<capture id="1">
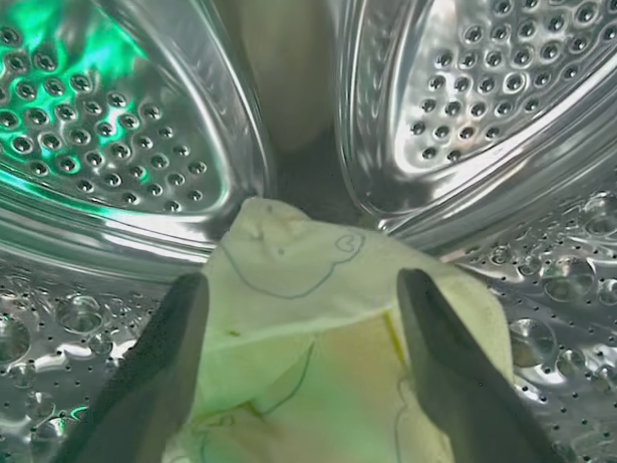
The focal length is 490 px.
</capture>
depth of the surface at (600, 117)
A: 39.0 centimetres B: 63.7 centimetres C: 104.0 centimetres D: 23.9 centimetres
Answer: D
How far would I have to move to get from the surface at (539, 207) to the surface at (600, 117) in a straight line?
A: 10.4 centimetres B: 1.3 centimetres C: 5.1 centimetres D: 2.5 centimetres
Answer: C
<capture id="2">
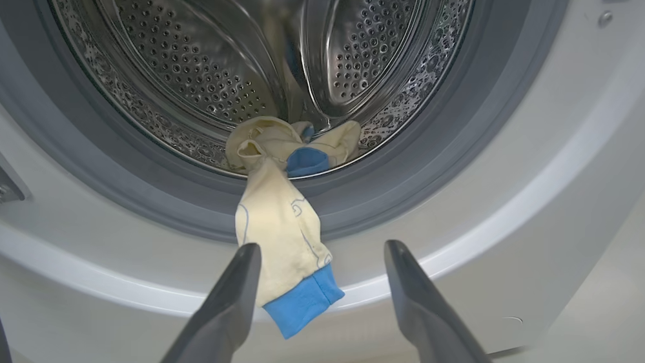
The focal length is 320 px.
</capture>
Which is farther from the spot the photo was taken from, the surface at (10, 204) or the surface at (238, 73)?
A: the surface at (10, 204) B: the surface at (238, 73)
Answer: B
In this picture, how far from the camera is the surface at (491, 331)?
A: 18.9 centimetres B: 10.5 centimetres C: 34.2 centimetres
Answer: C
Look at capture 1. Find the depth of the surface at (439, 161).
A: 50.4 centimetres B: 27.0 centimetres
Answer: B
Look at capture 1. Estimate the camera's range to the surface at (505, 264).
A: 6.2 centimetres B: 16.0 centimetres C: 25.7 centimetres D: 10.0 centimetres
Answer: C
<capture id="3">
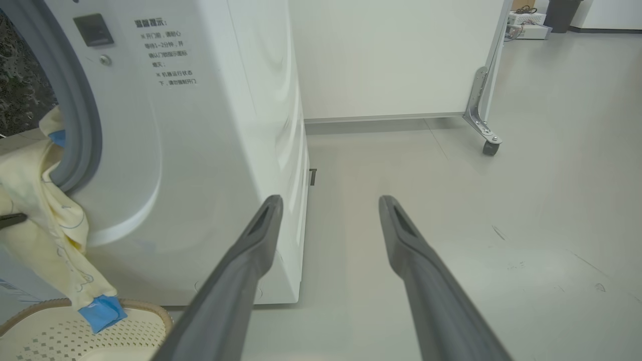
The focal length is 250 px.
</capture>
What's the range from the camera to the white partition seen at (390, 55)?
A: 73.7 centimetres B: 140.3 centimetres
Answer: A
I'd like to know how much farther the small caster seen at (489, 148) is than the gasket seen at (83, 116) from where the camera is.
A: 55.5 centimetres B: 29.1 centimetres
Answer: A
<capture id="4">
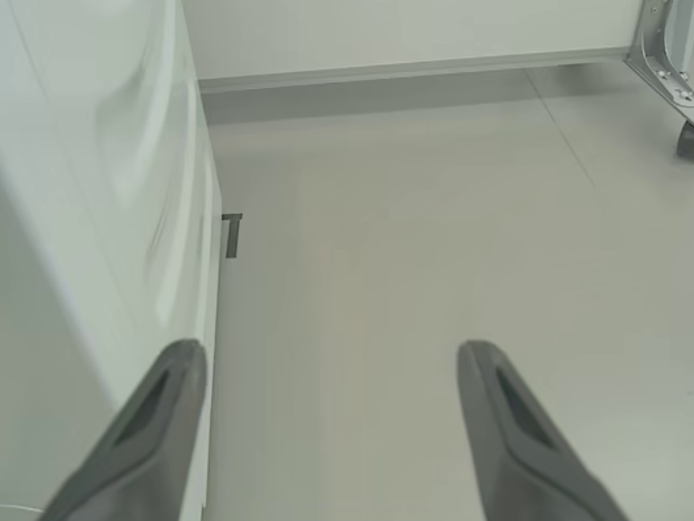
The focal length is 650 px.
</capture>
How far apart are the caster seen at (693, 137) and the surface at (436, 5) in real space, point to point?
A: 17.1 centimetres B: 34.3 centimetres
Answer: B
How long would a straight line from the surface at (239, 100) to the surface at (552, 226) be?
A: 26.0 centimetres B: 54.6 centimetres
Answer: B
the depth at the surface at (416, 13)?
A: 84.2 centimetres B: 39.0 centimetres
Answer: A
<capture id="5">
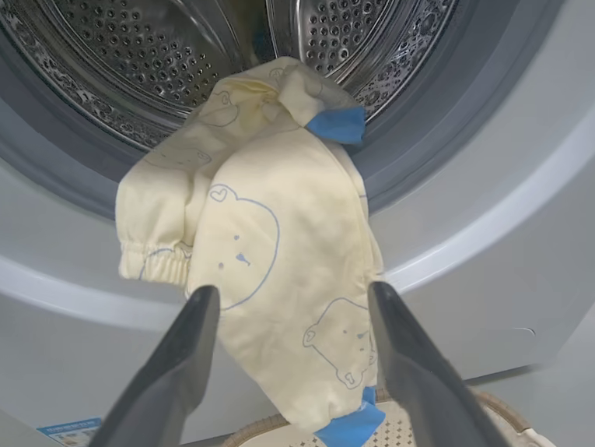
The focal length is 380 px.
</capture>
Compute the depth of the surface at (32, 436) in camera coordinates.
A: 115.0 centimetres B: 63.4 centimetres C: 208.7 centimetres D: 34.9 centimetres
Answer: D
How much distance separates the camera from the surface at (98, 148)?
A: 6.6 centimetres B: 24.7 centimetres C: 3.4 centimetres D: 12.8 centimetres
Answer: B
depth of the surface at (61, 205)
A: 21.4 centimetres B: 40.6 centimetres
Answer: A
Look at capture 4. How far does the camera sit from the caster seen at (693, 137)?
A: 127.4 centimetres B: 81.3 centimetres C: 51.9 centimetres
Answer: B
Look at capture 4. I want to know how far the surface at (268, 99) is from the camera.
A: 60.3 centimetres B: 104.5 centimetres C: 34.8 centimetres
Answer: B
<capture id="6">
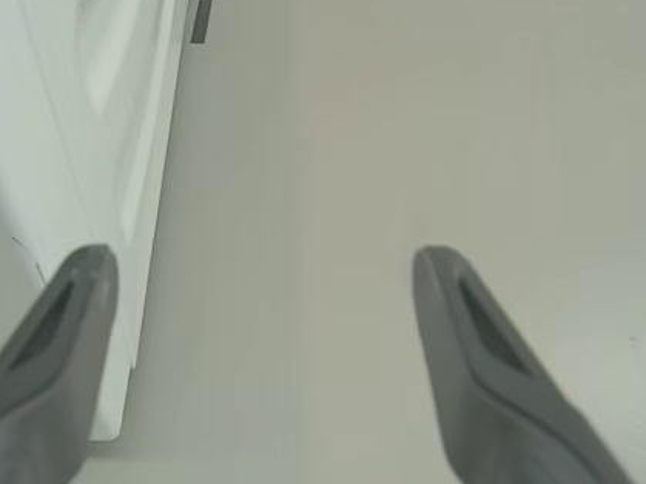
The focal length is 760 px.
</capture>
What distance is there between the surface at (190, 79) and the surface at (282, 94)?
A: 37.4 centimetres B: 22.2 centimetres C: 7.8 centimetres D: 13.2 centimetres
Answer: C
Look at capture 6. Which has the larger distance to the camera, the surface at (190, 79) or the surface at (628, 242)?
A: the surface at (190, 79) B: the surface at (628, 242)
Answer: A
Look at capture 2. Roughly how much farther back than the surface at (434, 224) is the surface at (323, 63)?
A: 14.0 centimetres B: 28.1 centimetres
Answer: B
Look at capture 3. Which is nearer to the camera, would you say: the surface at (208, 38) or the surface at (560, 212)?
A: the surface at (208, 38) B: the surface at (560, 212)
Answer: A
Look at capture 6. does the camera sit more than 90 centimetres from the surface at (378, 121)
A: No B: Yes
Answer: A
